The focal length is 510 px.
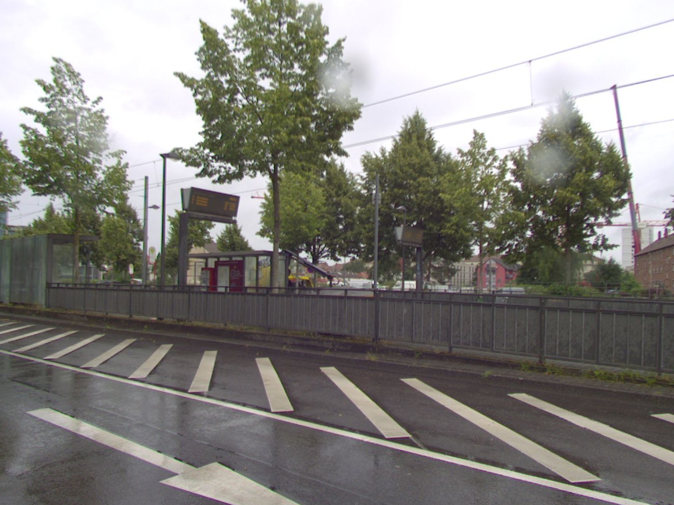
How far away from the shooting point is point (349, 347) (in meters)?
9.19

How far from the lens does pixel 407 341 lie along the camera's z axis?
868 cm

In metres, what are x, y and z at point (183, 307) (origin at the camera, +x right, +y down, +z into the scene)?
(-3.87, 1.37, 12.77)

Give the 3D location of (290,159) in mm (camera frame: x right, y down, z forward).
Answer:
(-1056, -2034, 11615)

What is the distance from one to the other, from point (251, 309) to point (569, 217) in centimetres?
2447

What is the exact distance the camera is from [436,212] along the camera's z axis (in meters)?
32.9

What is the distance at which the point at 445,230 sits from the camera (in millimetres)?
32321

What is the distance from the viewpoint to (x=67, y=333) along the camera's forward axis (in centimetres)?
1426

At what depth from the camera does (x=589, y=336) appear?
6966mm

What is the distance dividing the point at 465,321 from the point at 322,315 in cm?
296

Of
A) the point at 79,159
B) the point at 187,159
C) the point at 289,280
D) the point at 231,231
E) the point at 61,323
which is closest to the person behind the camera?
the point at 187,159

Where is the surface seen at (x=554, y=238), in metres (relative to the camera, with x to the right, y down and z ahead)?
(13.00, -0.83, 31.03)

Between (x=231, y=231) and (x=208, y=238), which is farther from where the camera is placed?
(x=231, y=231)

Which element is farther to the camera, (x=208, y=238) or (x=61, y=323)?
(x=208, y=238)

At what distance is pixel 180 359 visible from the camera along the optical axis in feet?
41.4

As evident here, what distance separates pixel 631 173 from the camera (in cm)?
2907

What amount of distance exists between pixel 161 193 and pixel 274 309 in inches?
210

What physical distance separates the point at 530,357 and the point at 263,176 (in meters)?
6.80

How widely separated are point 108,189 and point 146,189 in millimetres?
19916

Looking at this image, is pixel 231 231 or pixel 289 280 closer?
pixel 289 280

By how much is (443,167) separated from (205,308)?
25789 mm

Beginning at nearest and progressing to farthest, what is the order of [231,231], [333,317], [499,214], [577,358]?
1. [577,358]
2. [333,317]
3. [499,214]
4. [231,231]

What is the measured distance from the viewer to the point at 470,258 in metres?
34.0
